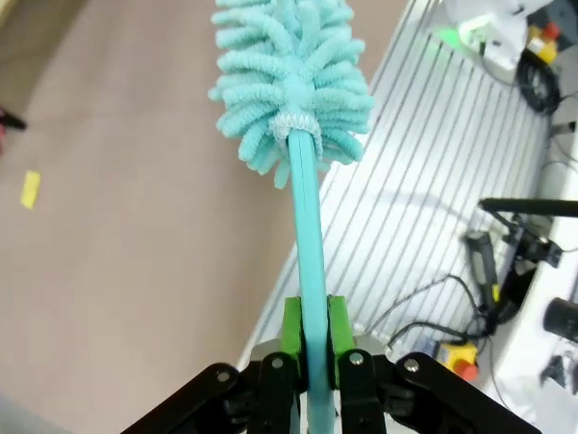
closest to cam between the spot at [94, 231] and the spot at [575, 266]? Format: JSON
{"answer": "spot at [94, 231]"}
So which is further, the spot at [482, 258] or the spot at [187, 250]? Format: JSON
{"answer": "spot at [482, 258]"}
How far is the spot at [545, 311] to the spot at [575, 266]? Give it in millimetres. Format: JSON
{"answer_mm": 136}
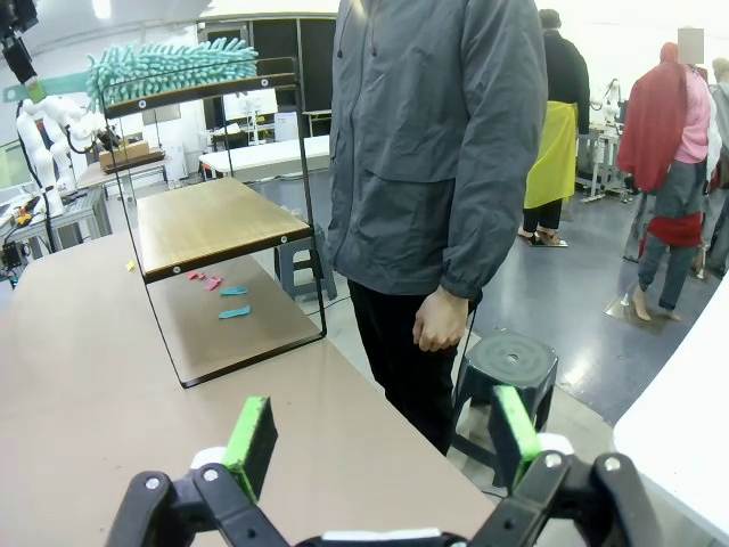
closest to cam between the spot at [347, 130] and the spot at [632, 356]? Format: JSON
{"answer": "spot at [347, 130]"}
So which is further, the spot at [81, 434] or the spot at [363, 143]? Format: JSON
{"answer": "spot at [363, 143]"}
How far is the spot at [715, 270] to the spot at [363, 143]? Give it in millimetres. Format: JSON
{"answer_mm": 3324}
